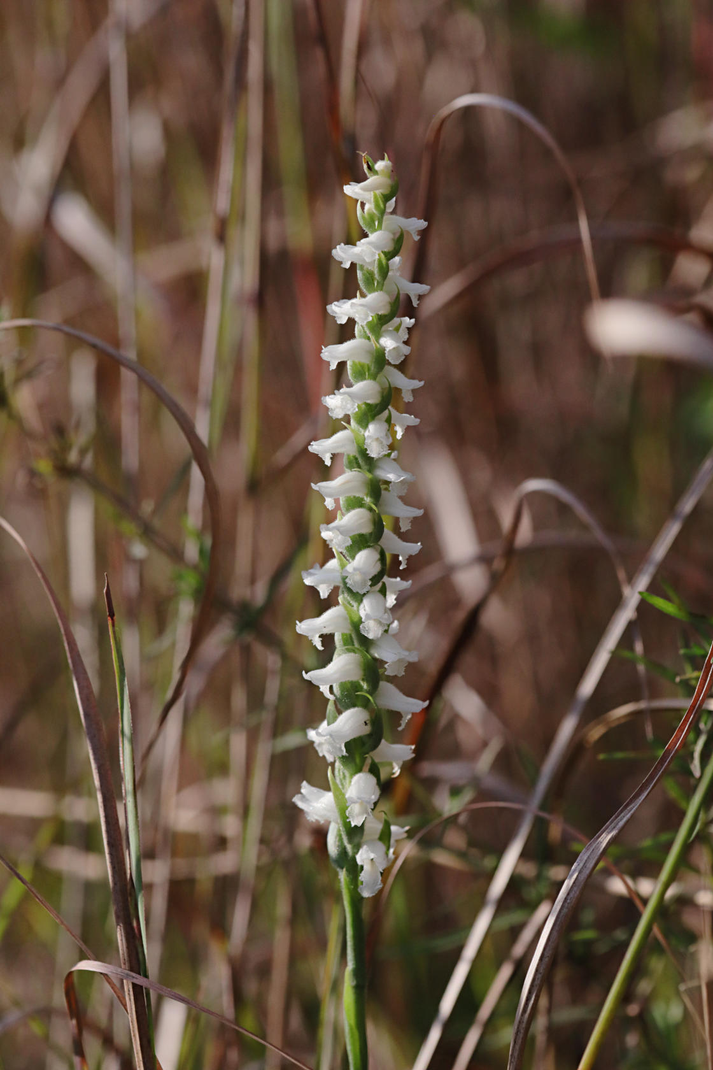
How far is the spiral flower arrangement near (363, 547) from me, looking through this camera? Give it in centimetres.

22.7 centimetres

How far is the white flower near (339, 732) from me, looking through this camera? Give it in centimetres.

22.4 centimetres

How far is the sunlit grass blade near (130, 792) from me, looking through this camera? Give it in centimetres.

24.8 centimetres

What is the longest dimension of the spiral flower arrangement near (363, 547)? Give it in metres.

0.121 metres

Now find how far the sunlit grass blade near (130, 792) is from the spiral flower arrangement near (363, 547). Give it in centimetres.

6.3 centimetres

